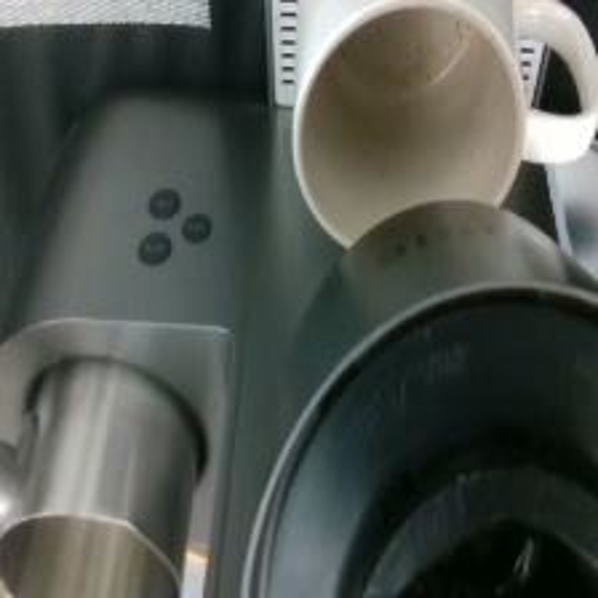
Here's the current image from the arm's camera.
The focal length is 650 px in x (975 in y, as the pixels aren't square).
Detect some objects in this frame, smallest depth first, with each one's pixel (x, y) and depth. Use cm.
1. metal cylinder: [102, 505], 29.3 cm
2. white mug: [401, 105], 35.0 cm

